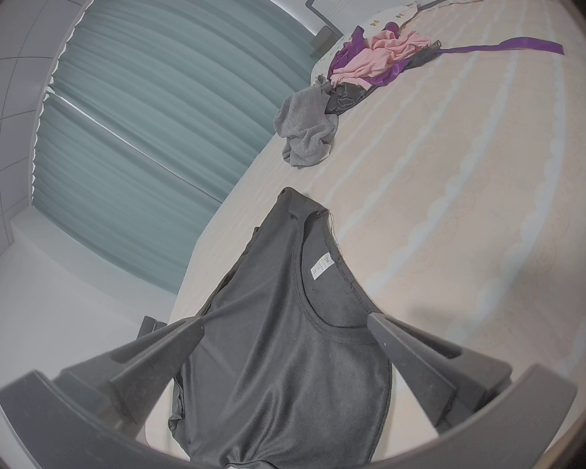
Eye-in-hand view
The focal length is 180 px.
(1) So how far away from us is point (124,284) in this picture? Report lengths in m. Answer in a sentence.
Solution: From where the picture was taken, point (124,284) is about 1.736 m away.
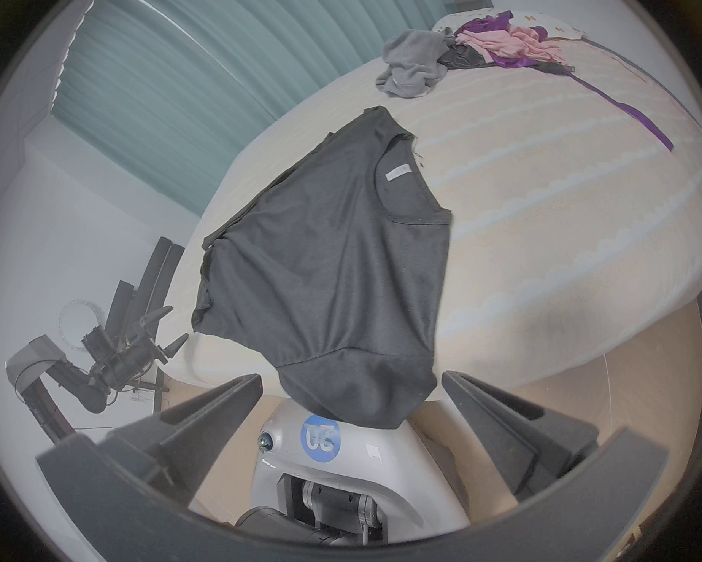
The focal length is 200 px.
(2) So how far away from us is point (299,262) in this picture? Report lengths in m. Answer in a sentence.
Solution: From where the picture was taken, point (299,262) is about 0.255 m away.
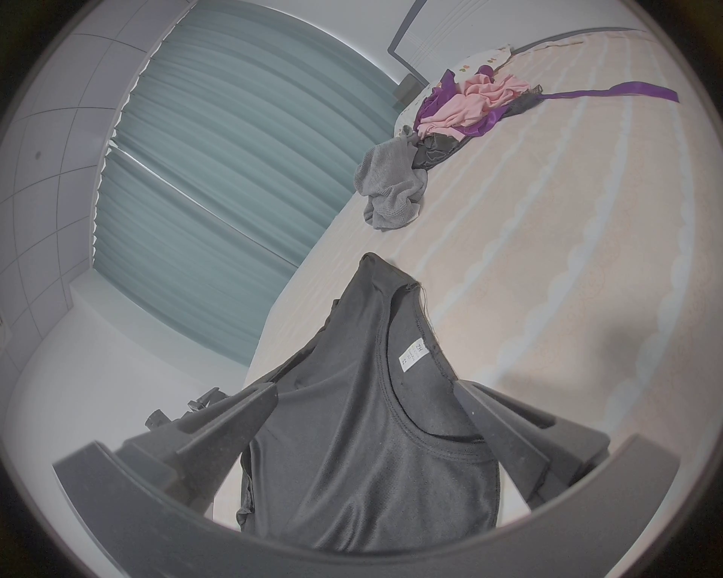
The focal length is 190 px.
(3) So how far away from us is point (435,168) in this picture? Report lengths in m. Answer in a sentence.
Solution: From where the picture was taken, point (435,168) is about 0.366 m away.
